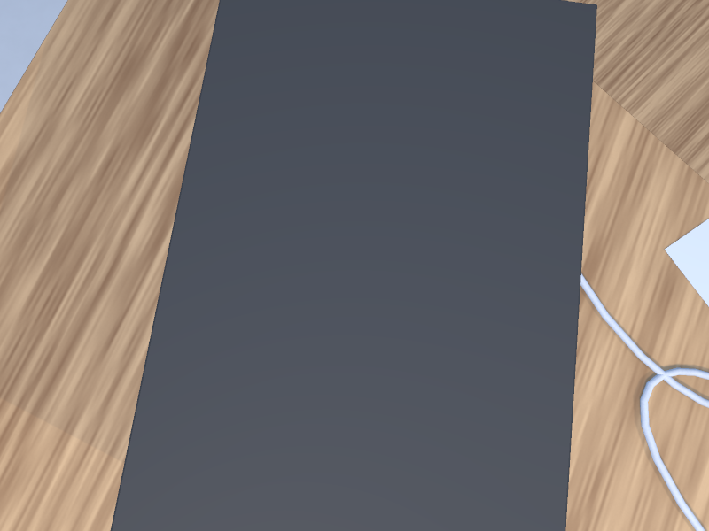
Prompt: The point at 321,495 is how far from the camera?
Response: 16.1 centimeters

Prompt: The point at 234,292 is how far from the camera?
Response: 17.2 centimeters

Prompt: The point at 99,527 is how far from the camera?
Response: 23.0 centimeters

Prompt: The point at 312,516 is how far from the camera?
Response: 16.0 centimeters

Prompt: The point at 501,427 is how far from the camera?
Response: 16.5 centimeters

